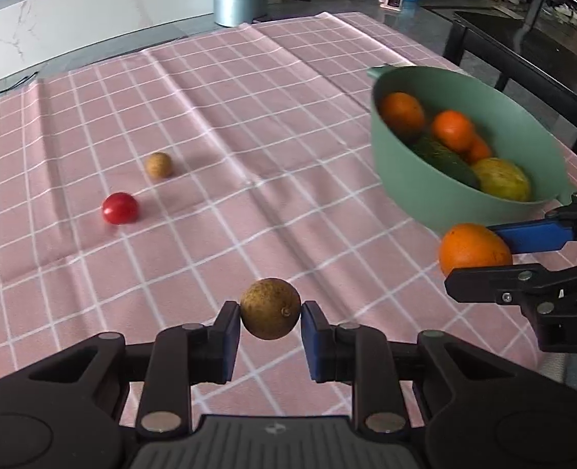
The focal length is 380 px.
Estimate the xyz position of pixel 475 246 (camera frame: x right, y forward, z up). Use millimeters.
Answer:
(98, 183, -7)

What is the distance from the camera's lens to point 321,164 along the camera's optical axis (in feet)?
1.201

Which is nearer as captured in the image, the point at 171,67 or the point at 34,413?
the point at 34,413

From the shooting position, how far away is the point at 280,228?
1.025 ft

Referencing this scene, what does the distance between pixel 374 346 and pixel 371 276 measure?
8.04 inches

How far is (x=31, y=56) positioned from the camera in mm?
1216

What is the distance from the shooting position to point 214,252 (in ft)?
0.960

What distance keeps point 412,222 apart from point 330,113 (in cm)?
17.2

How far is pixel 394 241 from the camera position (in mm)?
316

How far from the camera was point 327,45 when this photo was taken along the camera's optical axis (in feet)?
1.799

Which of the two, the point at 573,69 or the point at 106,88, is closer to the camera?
the point at 106,88

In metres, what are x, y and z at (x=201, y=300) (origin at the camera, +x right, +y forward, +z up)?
(-0.062, 0.267, -0.047)

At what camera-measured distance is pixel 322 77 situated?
472 millimetres

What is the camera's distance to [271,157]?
0.365m

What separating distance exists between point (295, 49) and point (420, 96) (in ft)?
0.778

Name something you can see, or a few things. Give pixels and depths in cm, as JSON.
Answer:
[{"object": "bowl", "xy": [416, 190], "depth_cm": 27.8}, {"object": "red tomato", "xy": [120, 208], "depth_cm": 28.6}, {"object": "small brown longan", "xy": [271, 308], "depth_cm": 14.5}]

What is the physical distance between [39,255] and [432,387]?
305 millimetres

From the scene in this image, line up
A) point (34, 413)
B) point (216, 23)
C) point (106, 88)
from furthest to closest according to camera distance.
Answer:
point (216, 23)
point (106, 88)
point (34, 413)
